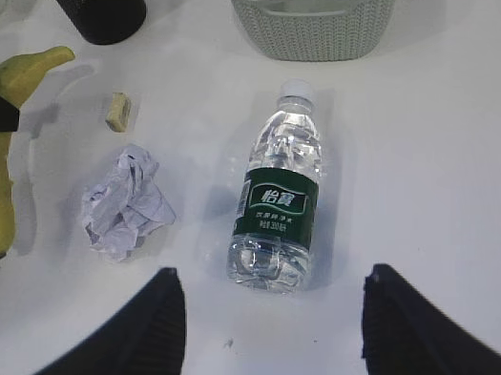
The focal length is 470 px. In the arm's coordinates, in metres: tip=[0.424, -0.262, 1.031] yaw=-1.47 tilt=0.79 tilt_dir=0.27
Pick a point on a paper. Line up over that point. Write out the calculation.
Paper: pixel (125, 206)
Where the gripper would land: (320, 328)
Gap right in the image ≈ -0.149 m
Gap up in the image ≈ 0.094 m
Image right, in the arm's axes = (cos(yaw), sin(yaw)) = (cos(-1.47), sin(-1.47)) = (0.101, -0.995)
Image up, in the arm's axes = (-sin(yaw), cos(yaw)) = (0.995, 0.101)
Move = gap right × image right + gap up × image up = -0.149 × (0.101, -0.995) + 0.094 × (0.995, 0.101) = (0.078, 0.158) m
Goal = tip + move = (0.424, -0.262) + (0.078, 0.158) = (0.502, -0.104) m
Distance to move = √(0.078² + 0.158²) = 0.176 m
Lined up already (within 0.02 m)? 0.176 ≥ 0.02, so no
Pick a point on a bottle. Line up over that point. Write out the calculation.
Bottle: pixel (276, 211)
Where the gripper would land: (320, 328)
Gap right in the image ≈ -0.025 m
Gap up in the image ≈ 0.078 m
Image right, in the arm's axes = (cos(yaw), sin(yaw)) = (cos(-1.47), sin(-1.47)) = (0.101, -0.995)
Image up, in the arm's axes = (-sin(yaw), cos(yaw)) = (0.995, 0.101)
Move = gap right × image right + gap up × image up = -0.025 × (0.101, -0.995) + 0.078 × (0.995, 0.101) = (0.075, 0.033) m
Goal = tip + move = (0.424, -0.262) + (0.075, 0.033) = (0.499, -0.229) m
Distance to move = √(0.075² + 0.033²) = 0.082 m
Lined up already (within 0.02 m)? 0.082 ≥ 0.02, so no
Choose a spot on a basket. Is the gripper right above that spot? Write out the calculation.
Basket: pixel (302, 15)
Where the gripper would land: (320, 328)
Gap right in the image ≈ -0.002 m
Gap up in the image ≈ 0.242 m
Image right, in the arm's axes = (cos(yaw), sin(yaw)) = (cos(-1.47), sin(-1.47)) = (0.101, -0.995)
Image up, in the arm's axes = (-sin(yaw), cos(yaw)) = (0.995, 0.101)
Move = gap right × image right + gap up × image up = -0.002 × (0.101, -0.995) + 0.242 × (0.995, 0.101) = (0.241, 0.026) m
Goal = tip + move = (0.424, -0.262) + (0.241, 0.026) = (0.665, -0.236) m
Distance to move = √(0.241² + 0.026²) = 0.242 m
Lined up (within 0.02 m)? 0.242 ≥ 0.02, so no
